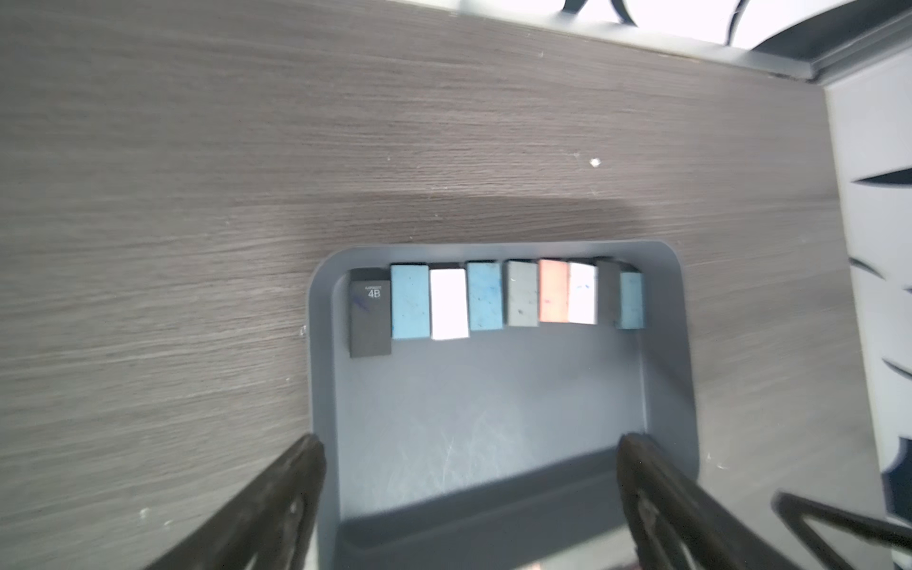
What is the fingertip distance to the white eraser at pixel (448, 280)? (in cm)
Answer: 12.8
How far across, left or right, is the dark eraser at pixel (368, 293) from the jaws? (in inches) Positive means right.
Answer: -2.4
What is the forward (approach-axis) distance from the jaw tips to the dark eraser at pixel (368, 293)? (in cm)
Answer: 11.2
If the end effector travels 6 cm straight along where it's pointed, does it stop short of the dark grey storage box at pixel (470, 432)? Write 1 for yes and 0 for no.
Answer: 1
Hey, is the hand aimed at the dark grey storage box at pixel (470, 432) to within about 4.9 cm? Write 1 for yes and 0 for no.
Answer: 0
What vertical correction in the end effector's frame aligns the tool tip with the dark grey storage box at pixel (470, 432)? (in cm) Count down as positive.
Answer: 10.5
